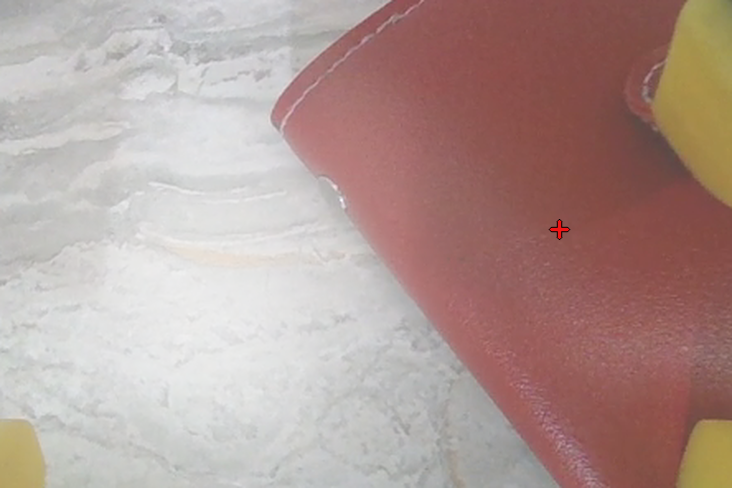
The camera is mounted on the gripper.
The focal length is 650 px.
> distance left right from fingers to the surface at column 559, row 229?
2.9 centimetres right
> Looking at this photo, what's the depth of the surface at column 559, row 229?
9.6 centimetres
